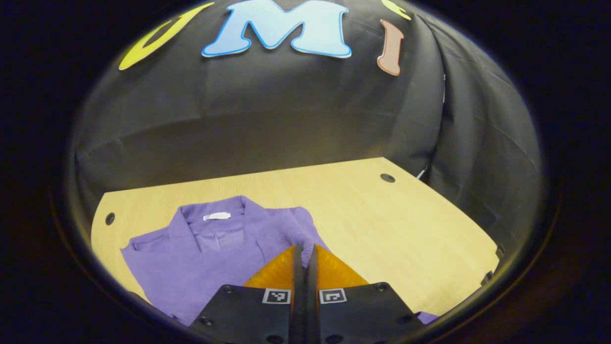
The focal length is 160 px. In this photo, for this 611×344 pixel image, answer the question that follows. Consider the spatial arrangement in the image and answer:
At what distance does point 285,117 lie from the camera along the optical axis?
381mm

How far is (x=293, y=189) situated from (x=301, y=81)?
30.4cm

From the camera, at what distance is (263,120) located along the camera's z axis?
0.365 metres

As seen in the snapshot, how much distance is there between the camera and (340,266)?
0.305ft

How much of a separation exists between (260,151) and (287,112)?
13.8 centimetres

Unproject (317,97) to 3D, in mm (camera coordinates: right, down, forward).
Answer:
(32, -222, 376)

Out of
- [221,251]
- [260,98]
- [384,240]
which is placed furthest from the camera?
[260,98]

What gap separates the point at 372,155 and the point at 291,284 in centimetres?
60.1

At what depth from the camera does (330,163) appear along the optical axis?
522mm

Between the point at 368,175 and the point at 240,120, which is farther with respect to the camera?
the point at 368,175

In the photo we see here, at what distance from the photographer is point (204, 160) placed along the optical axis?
367 millimetres

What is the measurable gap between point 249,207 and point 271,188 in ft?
0.340

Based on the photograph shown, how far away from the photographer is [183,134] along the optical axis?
1.003 feet

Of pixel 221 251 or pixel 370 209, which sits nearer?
pixel 221 251

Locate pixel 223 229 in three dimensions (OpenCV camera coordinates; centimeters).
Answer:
(-14.7, 11.5, 23.8)

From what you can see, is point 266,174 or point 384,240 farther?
point 266,174

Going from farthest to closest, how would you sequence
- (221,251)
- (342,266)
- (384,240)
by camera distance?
1. (384,240)
2. (221,251)
3. (342,266)

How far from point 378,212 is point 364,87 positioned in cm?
40.7

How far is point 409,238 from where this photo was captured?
0.244 meters

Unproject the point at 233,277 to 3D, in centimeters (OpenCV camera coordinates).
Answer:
(-9.8, 16.1, 15.3)

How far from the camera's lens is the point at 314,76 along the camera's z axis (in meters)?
0.330

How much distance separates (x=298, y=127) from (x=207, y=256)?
392 millimetres

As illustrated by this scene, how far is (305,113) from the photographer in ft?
1.291
